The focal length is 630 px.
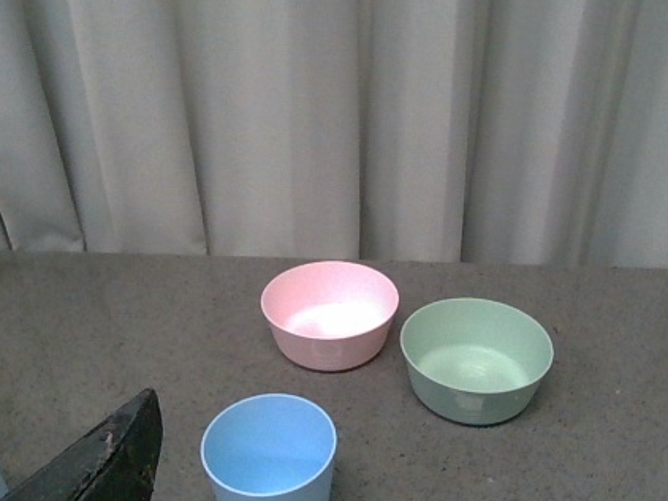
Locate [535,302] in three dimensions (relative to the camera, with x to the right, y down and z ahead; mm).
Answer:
(199, 52, 614)

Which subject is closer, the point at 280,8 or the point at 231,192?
the point at 280,8

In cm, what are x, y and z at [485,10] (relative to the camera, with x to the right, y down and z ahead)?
(14.0, -22.3, 58.4)

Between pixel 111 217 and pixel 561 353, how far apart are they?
47.1 centimetres

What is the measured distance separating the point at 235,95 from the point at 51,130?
0.628 ft

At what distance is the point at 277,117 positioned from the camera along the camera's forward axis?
0.611m

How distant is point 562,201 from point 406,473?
0.362 metres

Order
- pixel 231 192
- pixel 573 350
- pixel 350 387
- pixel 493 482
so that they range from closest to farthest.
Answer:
pixel 493 482 → pixel 350 387 → pixel 573 350 → pixel 231 192

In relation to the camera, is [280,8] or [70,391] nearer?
[70,391]

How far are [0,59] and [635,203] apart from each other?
643mm

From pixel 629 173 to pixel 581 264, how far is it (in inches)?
4.73

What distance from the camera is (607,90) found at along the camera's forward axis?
62.0 cm

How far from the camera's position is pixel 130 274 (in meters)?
0.672

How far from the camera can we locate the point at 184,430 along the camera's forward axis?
18.48 inches

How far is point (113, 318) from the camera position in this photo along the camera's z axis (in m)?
0.599

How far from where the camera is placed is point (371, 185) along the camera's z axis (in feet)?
2.214

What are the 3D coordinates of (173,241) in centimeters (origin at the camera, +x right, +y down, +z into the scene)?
(-17.5, -1.0, 69.4)

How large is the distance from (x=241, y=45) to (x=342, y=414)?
0.345 m

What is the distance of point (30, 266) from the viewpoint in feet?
2.261

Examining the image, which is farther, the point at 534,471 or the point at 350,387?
the point at 350,387

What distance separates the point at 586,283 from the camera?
25.34 inches

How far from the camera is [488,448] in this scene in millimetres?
446

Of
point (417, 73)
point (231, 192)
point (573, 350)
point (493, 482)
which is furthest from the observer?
point (231, 192)
